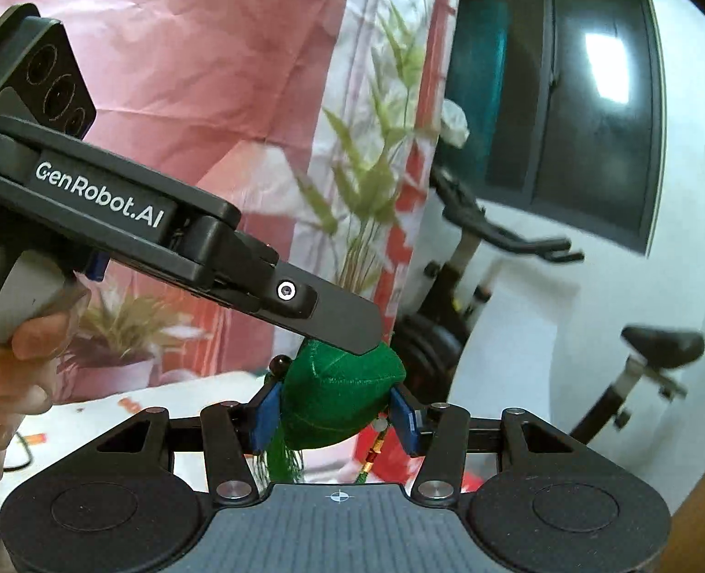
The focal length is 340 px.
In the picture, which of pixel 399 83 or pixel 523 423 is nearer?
pixel 523 423

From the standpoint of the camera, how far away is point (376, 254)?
0.831m

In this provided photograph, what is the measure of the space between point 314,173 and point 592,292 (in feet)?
3.040

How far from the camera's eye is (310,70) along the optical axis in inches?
21.06

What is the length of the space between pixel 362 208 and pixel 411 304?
43.1 cm

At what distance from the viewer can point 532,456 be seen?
0.201 ft

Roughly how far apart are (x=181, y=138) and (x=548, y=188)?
4.064 feet

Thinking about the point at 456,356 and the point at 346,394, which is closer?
the point at 346,394

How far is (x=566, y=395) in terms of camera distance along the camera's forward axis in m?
0.939

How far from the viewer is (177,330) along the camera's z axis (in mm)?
536

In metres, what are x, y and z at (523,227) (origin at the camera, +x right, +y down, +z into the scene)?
(0.601, -0.212, 1.087)

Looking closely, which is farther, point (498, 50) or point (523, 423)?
point (498, 50)

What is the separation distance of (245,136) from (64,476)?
554mm

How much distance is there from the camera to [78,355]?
1.328 feet

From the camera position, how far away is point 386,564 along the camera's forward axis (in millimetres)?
37

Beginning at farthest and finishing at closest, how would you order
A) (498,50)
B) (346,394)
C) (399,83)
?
(498,50) > (399,83) > (346,394)

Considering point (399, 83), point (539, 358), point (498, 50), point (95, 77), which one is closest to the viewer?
point (95, 77)

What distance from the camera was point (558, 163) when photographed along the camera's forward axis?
1092 mm

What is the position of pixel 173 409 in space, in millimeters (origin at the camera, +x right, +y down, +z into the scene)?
(-300, 203, 492)

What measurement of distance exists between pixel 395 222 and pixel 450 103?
2.689ft

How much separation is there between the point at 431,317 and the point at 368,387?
3.055 ft

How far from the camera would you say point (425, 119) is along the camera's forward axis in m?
0.785

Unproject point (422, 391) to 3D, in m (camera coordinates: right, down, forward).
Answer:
(0.218, 0.322, 1.007)
